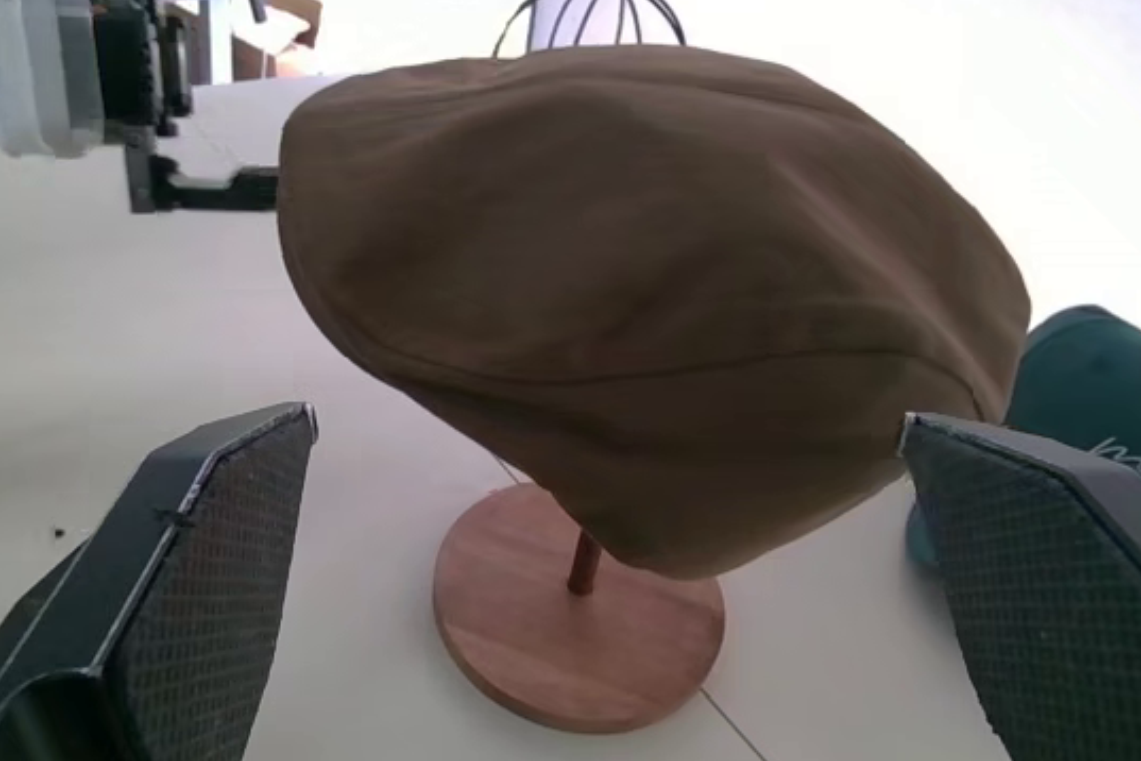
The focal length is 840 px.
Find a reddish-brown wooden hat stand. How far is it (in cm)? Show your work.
Location: (598, 647)
Opposite edges: (439, 555), (697, 689)
Span in pixels = sqrt((697 - 439)^2 + (689 - 555)^2) = 291 px
True span ≈ 13.2 cm
Depth = focal length * true span / span in pixels = 840 * 13.2 / 291 = 38.1 cm
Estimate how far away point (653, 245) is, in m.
0.211
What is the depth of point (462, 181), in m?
0.234
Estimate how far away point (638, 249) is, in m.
0.213
